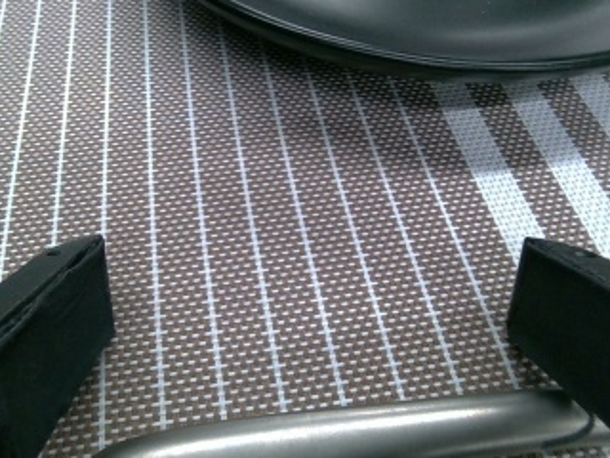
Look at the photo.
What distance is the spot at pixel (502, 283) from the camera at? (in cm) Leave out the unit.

10.5

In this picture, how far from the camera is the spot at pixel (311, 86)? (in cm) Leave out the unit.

13.1

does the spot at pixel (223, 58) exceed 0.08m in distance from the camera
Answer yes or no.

yes

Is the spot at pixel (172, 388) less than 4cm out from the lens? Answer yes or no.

no

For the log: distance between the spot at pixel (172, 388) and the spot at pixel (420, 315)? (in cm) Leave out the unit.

5.9

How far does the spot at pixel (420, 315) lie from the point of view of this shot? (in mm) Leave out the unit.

99

